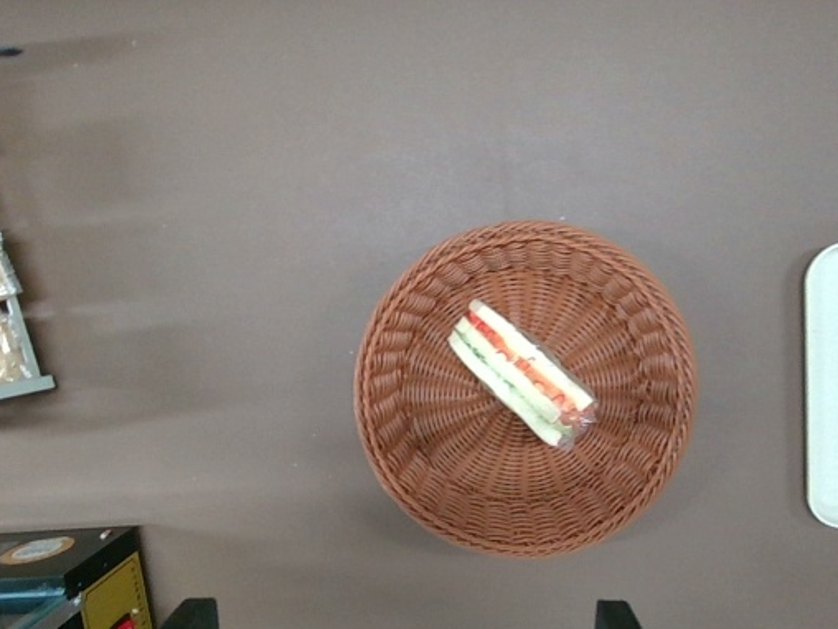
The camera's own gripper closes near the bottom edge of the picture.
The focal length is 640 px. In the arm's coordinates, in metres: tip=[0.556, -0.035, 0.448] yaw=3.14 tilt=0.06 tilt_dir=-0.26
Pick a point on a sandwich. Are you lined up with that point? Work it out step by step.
Sandwich: pixel (522, 373)
Where the gripper would land: (471, 390)
Offset right in the image ≈ 0.043 m
Offset up in the image ≈ 0.023 m
Image right, in the arm's axes = (cos(yaw), sin(yaw)) = (cos(3.14), sin(3.14)) = (-1.000, 0.002)
Image up, in the arm's axes = (-sin(yaw), cos(yaw)) = (-0.002, -1.000)
Move = offset right · image right + offset up · image up = 0.043 · (-1.000, 0.002) + 0.023 · (-0.002, -1.000) = (-0.043, -0.023) m
Goal = tip + move = (0.556, -0.035) + (-0.043, -0.023) = (0.513, -0.058) m
Distance to move = √((-0.043)² + (-0.023)²) = 0.049 m
Lined up (within 0.02 m)? 0.049 ≥ 0.02, so no
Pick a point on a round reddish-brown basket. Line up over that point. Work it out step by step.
Round reddish-brown basket: pixel (421, 464)
Where the gripper would land: (471, 390)
Offset right in the image ≈ -0.048 m
Offset up in the image ≈ -0.070 m
Image right, in the arm's axes = (cos(yaw), sin(yaw)) = (cos(3.14), sin(3.14)) = (-1.000, 0.002)
Image up, in the arm's axes = (-sin(yaw), cos(yaw)) = (-0.002, -1.000)
Move = offset right · image right + offset up · image up = -0.048 · (-1.000, 0.002) + (-0.070) · (-0.002, -1.000) = (0.048, 0.070) m
Goal = tip + move = (0.556, -0.035) + (0.048, 0.070) = (0.604, 0.035) m
Distance to move = √(0.048² + 0.070²) = 0.085 m
Lined up before the move (within 0.02 m)? 0.085 ≥ 0.02, so no
